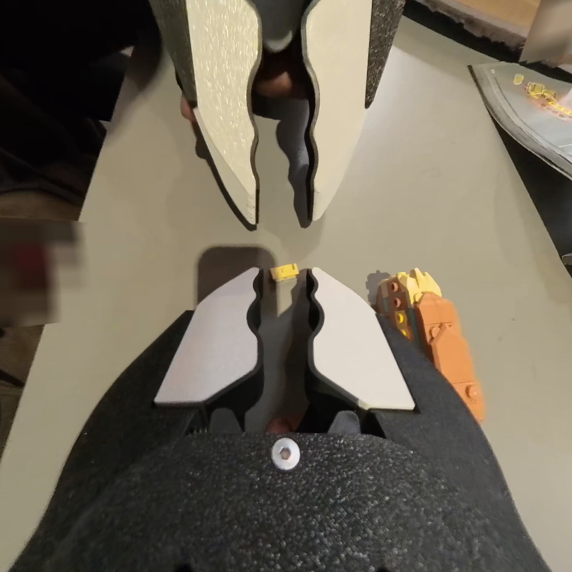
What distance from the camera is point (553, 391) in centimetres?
15.0

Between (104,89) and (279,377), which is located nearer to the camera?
(279,377)

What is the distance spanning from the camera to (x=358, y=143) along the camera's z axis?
0.578 feet

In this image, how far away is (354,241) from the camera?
0.526ft

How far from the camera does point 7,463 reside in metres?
0.119

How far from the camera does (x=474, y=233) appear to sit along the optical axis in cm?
16.9

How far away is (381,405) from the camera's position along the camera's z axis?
6.4 cm

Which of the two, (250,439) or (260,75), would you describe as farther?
(260,75)

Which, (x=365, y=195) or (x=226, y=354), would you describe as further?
(x=365, y=195)

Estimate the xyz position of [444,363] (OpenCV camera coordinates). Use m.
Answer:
(0.066, 0.032, 0.100)

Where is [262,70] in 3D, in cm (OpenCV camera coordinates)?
(-1.3, -12.0, 13.4)

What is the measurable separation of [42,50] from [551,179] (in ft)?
1.275

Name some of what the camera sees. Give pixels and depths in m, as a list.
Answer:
- partial build (430, 328): 0.105 m
- booklet (526, 102): 0.190 m

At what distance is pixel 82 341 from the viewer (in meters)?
0.134

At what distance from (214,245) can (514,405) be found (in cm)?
20.8

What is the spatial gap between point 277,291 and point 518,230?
0.179 m

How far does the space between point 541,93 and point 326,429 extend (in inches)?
12.04

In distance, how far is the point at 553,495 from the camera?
137 millimetres
